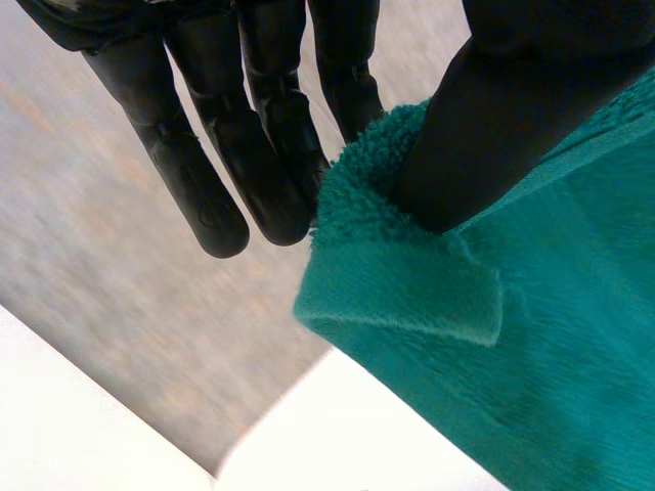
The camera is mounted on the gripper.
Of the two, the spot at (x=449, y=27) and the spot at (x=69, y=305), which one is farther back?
The spot at (x=449, y=27)
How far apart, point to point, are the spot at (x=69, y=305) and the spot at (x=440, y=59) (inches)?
29.3 inches
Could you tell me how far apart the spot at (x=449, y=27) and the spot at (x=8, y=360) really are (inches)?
33.9 inches
